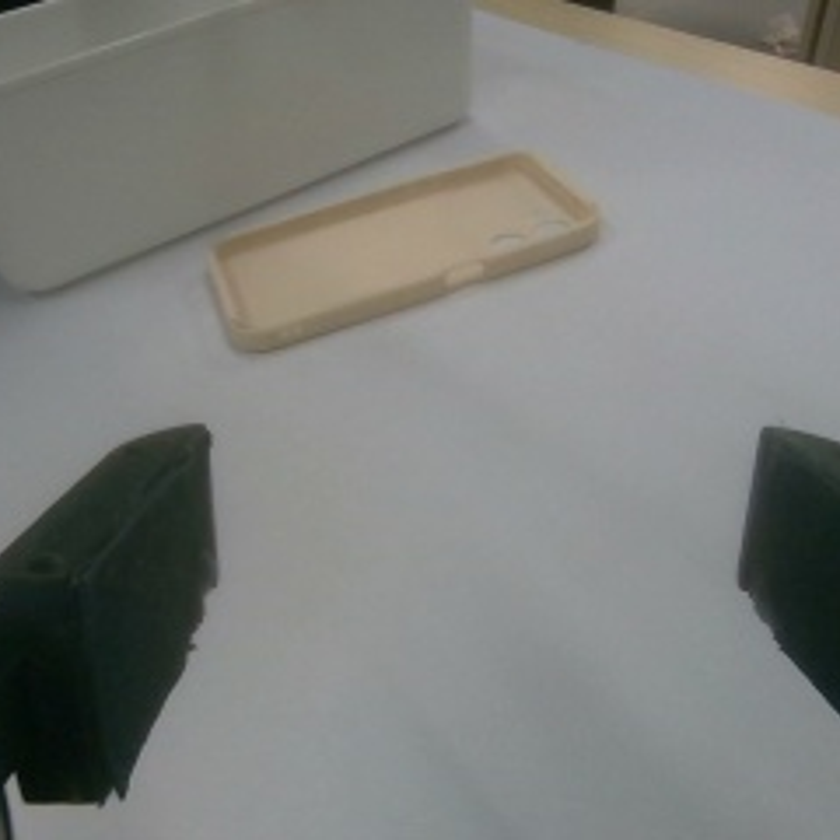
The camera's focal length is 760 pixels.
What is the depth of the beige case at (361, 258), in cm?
34.6
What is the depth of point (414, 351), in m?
0.297
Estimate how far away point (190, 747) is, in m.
0.197
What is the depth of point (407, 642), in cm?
21.1
